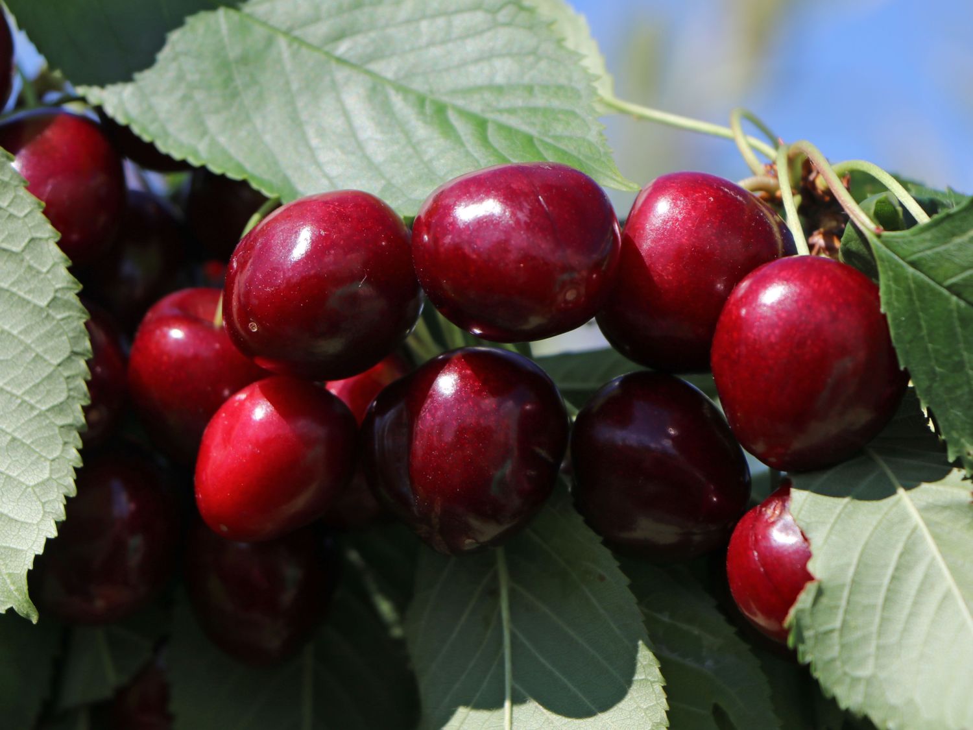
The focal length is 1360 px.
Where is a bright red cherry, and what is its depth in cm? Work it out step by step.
Pixel: (805, 363)
Edges: (800, 256), (811, 468)
Size in pixels = √((811 - 800)² + (468 - 256)²) = 212 px
True size ≈ 2.2 cm
Distance from the camera = focal length · true size / size in pixels = 1360 · 2.2 / 212 = 14.1 cm
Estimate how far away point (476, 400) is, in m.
0.151
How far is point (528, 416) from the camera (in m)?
0.152
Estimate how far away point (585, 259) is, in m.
0.146
